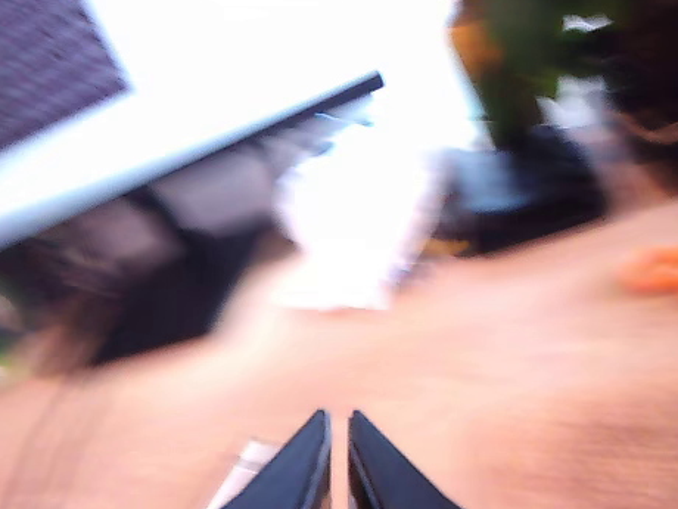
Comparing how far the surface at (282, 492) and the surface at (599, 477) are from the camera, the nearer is the surface at (282, 492).
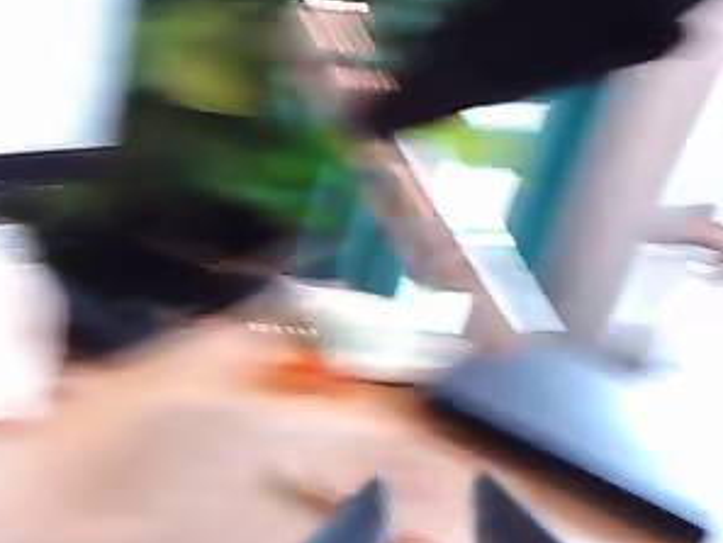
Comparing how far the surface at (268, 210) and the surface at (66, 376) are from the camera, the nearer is the surface at (66, 376).
